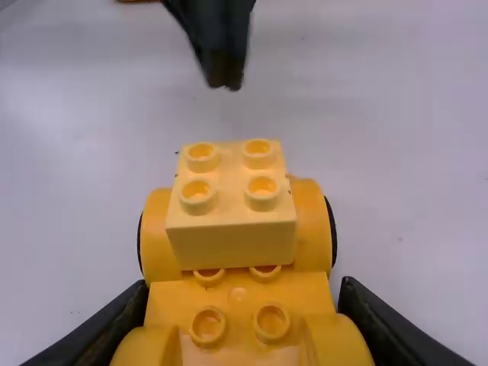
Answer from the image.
### Tell me the end-effector-frame translation to the paler yellow block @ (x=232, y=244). Measure in cm.
0.4 centimetres left, 2.8 centimetres up, 1.0 centimetres back

### Compute the distance from the fingertips to the black wheel. Measure in cm.
3.4 centimetres

